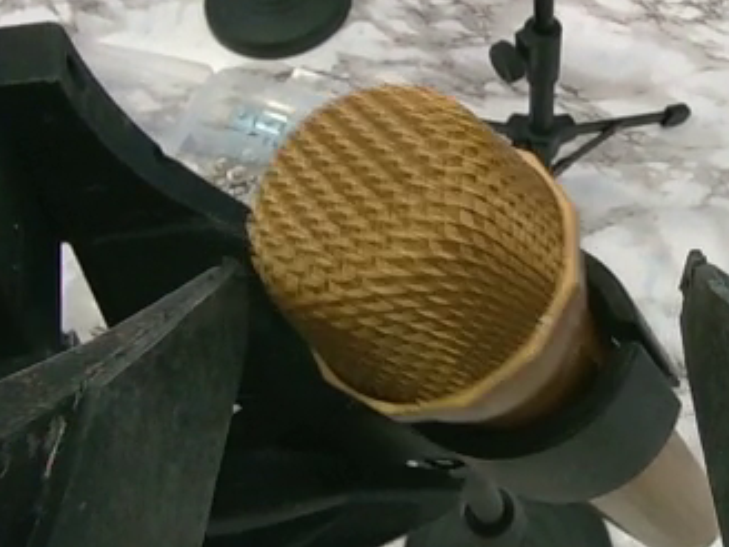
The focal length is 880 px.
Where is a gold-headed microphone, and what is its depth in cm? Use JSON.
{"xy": [414, 243], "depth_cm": 12.9}
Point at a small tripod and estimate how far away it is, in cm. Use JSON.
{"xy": [527, 56], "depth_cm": 43.8}
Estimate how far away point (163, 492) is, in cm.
11.2
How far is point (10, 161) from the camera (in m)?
0.173
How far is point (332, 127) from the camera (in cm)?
13.6
